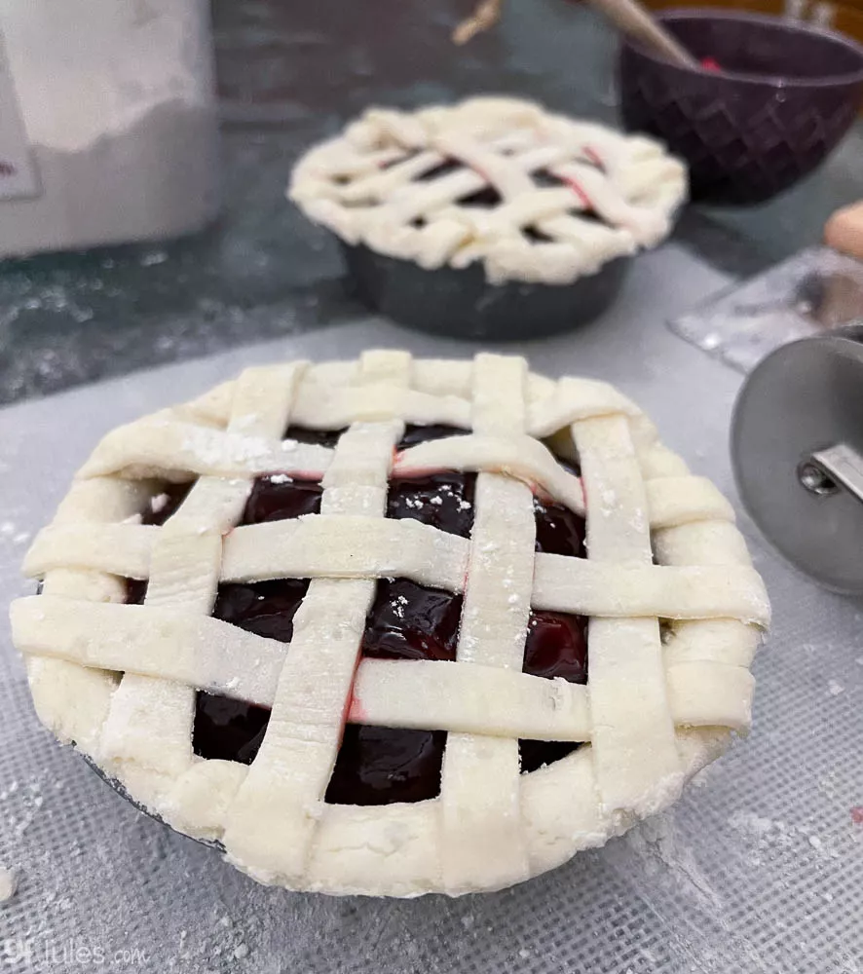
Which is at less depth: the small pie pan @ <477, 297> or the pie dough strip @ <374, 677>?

The pie dough strip

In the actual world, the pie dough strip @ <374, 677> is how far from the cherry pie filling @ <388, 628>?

1.5 centimetres

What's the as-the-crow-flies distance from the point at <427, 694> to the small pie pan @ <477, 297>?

22.7 centimetres

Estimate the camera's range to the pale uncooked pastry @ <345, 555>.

33.8 centimetres

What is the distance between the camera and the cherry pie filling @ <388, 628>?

33.2 centimetres

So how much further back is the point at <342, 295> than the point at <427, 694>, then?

26.0 centimetres

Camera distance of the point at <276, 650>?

32.6 centimetres

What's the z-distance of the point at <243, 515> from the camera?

36.2 centimetres

